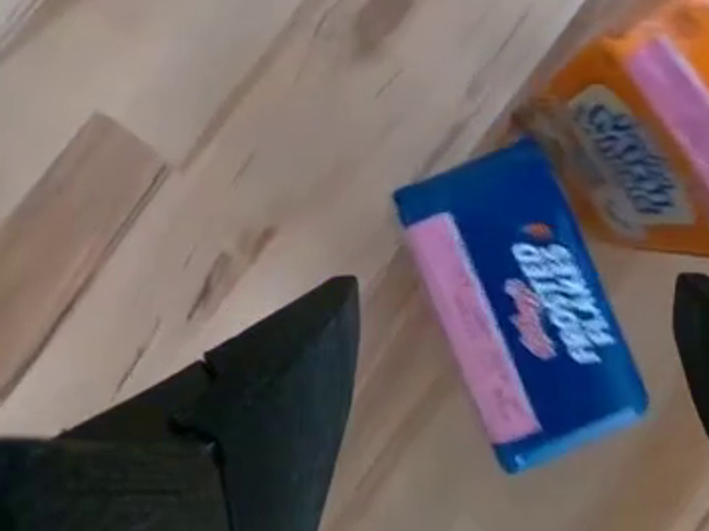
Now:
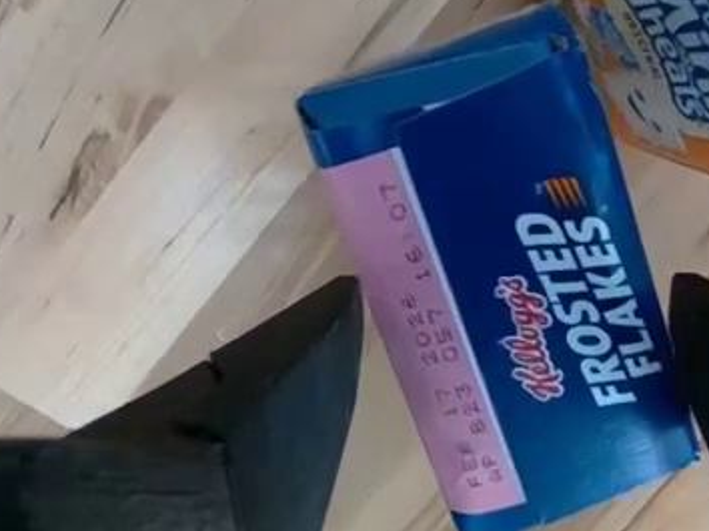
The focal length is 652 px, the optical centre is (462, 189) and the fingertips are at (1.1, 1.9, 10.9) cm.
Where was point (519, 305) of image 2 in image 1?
[519, 297]
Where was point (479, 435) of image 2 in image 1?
[507, 383]
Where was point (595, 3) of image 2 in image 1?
[573, 141]
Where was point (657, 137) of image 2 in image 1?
[628, 232]
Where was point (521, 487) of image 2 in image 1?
[537, 420]
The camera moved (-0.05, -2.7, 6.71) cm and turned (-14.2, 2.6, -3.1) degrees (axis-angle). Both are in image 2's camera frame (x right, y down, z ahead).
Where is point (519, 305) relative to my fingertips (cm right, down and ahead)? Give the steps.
Same point in image 1: (519, 297)
Lens distortion: small
Without the rotation = (519, 297) rotated by (14.2, -2.6, 3.1) degrees = (487, 136)
Parallax in y = 136 - 305 = -169 px
Pixels from centre = 136 - 189 = -53 px
Depth = (focal length * move down - pixels from centre * move ahead) / parallax = (652 * (-2.7) - (-53) * 6.71) / (-169) = (-1760.4 - (-355.63)) / (-169) = -1404.77 / (-169) = 8.3 cm
Right of the camera = (x - centre x) * depth / focal length = (519 - 462) * 8.3 / 652 = 0.7 cm
Down from the camera = (y - centre y) * depth / focal length = (305 - 189) * 8.3 / 652 = 1.5 cm
Offset = (right, down, depth) - fingertips = (0.7, 1.5, 8.3) - (1.1, 1.9, 10.9) = (-0.4, -0.4, -2.6) cm
Between the fingers? maybe
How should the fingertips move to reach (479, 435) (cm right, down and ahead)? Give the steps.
Same point in image 1: (507, 383)
Lens distortion: small
Without the rotation = (507, 383) rotated by (14.2, -2.6, 3.1) degrees = (470, 217)
Parallax in y = 217 - 435 = -218 px
Pixels from centre = 217 - 189 = 28 px
Depth = (focal length * move down - pixels from centre * move ahead) / parallax = (652 * (-2.7) - 28 * 6.71) / (-218) = (-1760.4 - 187.88) / (-218) = -1948.28 / (-218) = 8.9 cm
Right of the camera = (x - centre x) * depth / focal length = (479 - 462) * 8.9 / 652 = 0.2 cm
Down from the camera = (y - centre y) * depth / focal length = (435 - 189) * 8.9 / 652 = 3.4 cm
Offset = (right, down, depth) - fingertips = (0.2, 3.4, 8.9) - (1.1, 1.9, 10.9) = (-0.9, 1.5, -2.0) cm
Between the fingers? yes
